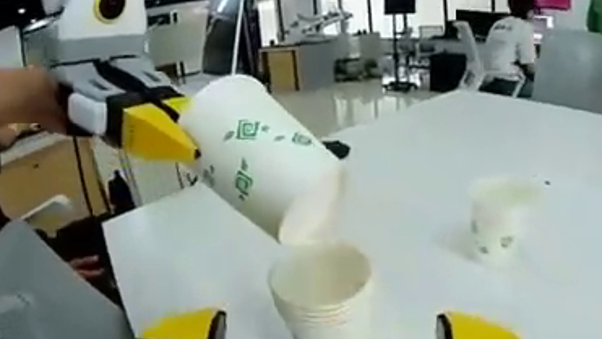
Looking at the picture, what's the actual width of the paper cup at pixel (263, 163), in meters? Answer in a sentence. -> The paper cup at pixel (263, 163) measures 0.054 meters across.
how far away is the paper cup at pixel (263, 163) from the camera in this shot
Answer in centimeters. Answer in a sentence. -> From the viewpoint of this photo, the paper cup at pixel (263, 163) is 16.2 centimeters away.
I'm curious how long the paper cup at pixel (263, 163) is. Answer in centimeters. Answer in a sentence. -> The actual length of the paper cup at pixel (263, 163) is close to 10.7 centimeters.
